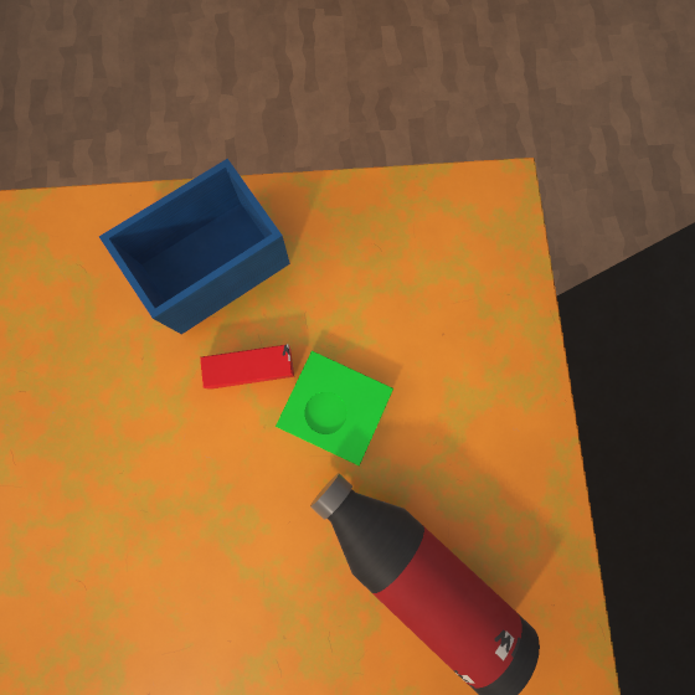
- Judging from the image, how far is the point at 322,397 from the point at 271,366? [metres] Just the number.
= 0.05
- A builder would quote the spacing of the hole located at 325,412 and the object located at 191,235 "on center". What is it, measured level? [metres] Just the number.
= 0.15
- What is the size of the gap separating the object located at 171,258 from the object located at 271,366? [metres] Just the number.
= 0.03
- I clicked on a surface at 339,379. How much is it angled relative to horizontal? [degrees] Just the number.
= 0
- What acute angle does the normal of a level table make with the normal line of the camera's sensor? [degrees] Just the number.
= 9
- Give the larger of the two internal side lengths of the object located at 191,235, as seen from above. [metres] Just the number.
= 0.09
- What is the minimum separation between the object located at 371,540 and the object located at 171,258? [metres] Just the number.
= 0.16
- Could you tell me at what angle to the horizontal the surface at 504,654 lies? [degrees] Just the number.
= 10
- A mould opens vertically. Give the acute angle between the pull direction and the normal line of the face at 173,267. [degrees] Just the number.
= 0
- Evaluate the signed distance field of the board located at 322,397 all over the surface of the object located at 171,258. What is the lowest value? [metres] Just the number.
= 0.07
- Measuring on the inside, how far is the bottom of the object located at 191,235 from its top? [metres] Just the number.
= 0.05
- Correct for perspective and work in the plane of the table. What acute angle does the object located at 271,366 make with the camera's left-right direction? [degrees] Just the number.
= 9
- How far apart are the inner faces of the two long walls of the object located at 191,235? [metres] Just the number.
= 0.06
